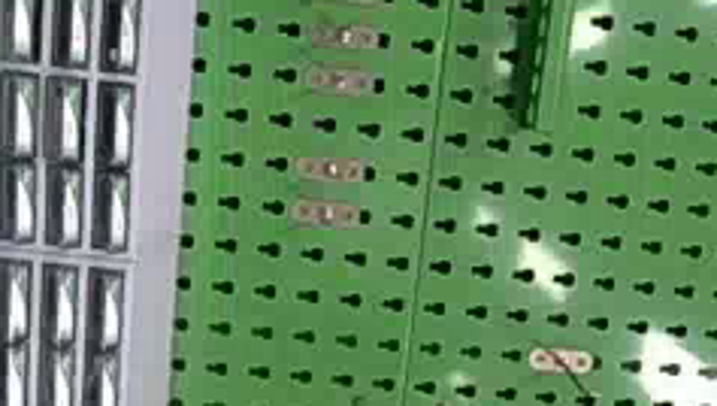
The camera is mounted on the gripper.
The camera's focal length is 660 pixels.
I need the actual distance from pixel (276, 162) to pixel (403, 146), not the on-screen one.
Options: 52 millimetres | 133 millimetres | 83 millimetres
133 millimetres
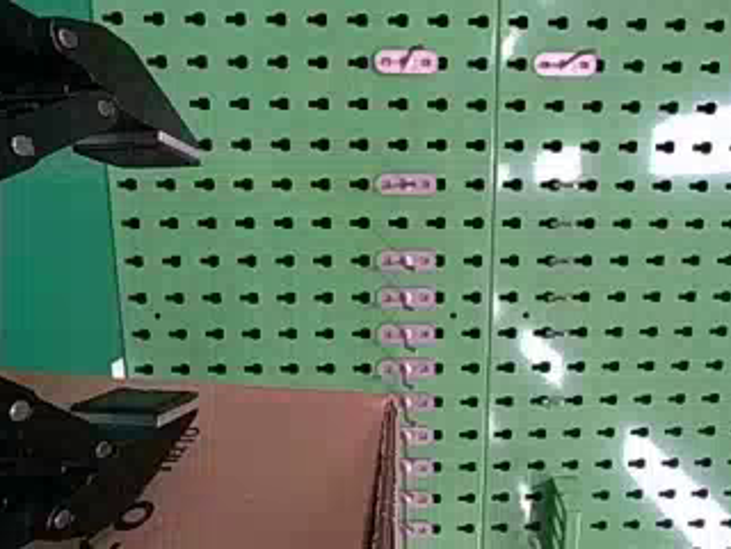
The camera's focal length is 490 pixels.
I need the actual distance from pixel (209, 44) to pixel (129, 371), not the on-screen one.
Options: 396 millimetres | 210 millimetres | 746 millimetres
396 millimetres
